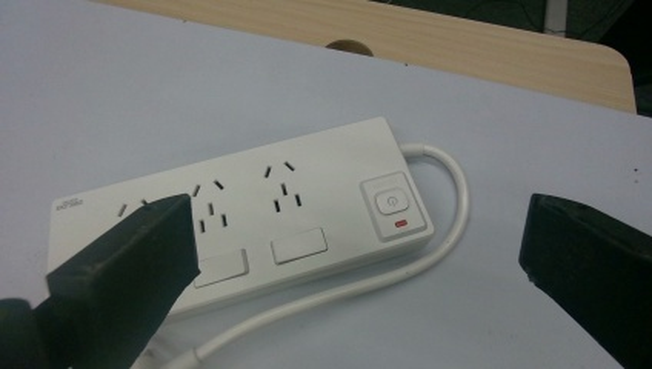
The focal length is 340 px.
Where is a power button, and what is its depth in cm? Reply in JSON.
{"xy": [392, 203], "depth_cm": 19.1}
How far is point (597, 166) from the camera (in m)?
0.229
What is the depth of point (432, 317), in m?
0.191
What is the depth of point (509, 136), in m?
0.241
